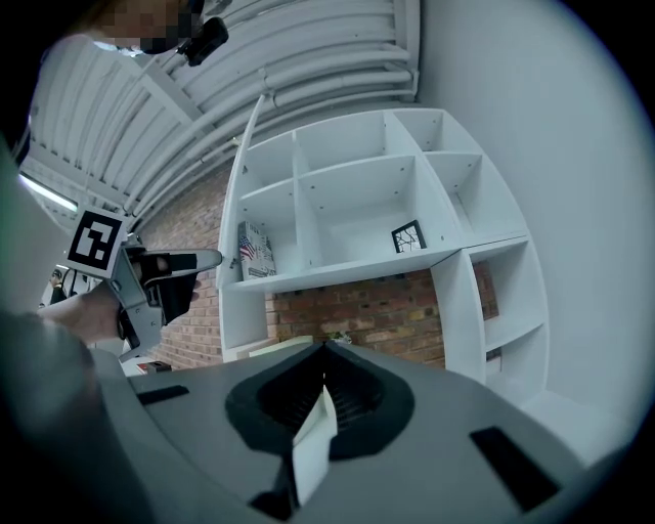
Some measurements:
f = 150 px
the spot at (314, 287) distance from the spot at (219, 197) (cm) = 106
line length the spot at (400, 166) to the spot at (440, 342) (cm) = 68
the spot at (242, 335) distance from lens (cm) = 46
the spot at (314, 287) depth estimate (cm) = 60
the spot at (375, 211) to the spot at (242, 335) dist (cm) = 70
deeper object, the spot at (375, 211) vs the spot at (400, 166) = spot at (375, 211)
